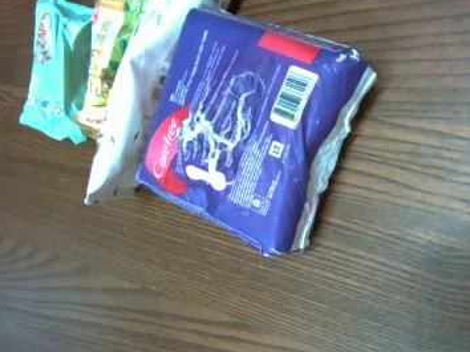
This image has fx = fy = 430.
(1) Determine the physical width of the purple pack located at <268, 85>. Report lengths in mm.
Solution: 123mm
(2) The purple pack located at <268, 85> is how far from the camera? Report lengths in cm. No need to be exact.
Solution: 25cm
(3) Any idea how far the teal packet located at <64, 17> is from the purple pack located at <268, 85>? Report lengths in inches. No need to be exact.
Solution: 9in
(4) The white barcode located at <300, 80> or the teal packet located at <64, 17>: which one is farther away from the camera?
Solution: the teal packet
